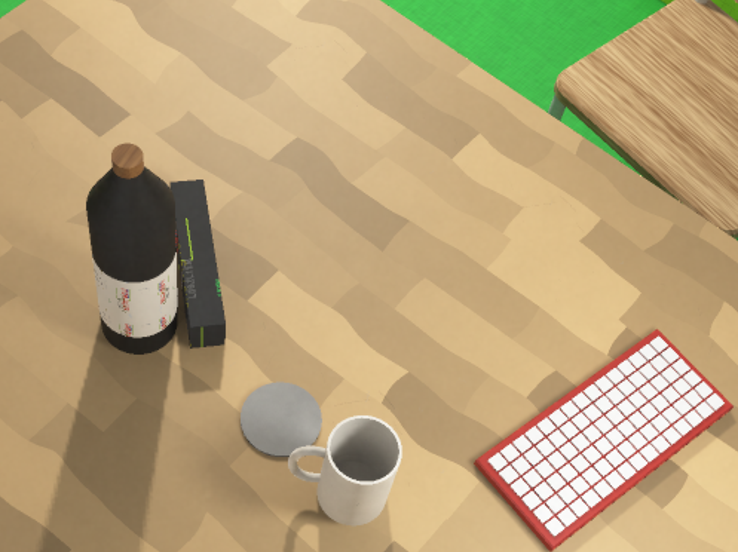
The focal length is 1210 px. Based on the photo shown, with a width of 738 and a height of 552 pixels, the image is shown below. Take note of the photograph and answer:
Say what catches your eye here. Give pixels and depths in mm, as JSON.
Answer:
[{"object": "bottle", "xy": [134, 254], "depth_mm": 1215}, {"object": "box", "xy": [198, 266], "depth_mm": 1404}, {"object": "keyboard", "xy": [602, 438], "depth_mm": 1385}]

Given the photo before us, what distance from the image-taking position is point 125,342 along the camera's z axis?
1365mm

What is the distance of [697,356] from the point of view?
1.482 metres

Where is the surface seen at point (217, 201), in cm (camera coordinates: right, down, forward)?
(-18.9, -9.4, 151.7)

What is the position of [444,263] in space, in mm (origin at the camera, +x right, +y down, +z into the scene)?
(94, -16, 1509)

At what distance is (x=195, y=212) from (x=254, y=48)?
0.324 metres

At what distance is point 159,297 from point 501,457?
1.375 feet

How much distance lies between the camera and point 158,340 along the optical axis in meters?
1.376

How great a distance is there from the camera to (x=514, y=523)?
133.3 centimetres

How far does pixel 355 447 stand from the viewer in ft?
4.306

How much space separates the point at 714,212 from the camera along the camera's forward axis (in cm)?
209.6

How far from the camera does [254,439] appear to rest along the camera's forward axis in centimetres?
134.3

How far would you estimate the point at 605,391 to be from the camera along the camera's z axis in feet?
4.657

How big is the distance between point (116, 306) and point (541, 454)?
1.645ft

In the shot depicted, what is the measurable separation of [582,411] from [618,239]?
10.63 inches
